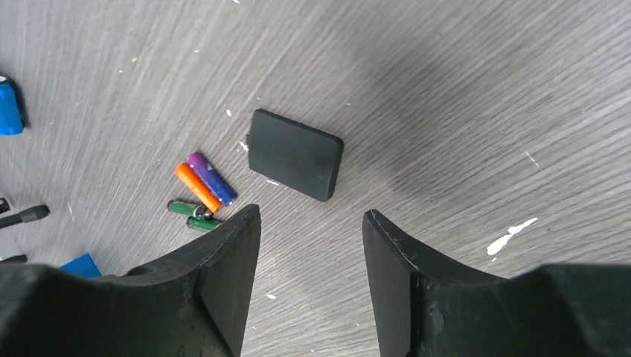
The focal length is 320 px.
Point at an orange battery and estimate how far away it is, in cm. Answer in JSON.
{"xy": [184, 172], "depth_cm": 22.9}
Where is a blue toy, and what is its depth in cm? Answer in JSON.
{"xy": [12, 126], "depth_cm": 33.8}
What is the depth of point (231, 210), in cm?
23.0
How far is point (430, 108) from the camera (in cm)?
14.0
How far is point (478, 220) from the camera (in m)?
0.15
